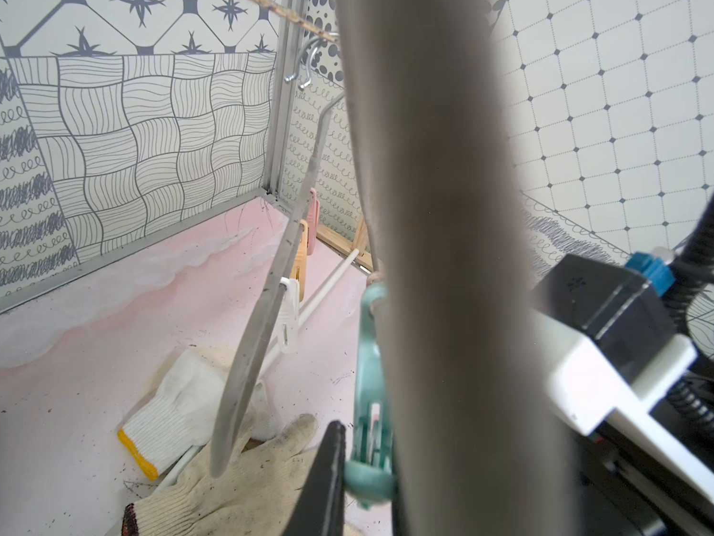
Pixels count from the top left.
In this photo, does the point at column 330, row 433 lie less than 0.2 m from the point the shot was taken from? Answer yes or no.

yes

Could you estimate how far the point at column 305, row 142 is from the camera, in m?

0.691 m

farther from camera: the point at column 28, row 5 than the point at column 396, row 515? Answer yes or no.

yes

How far is the point at column 396, row 515 from the point at column 28, row 5, in m?

0.504 m

Find the depth of the point at column 340, row 248. (in m)

0.690 m

For this image, determine the depth of the point at column 403, row 482. (in m)

0.074 m

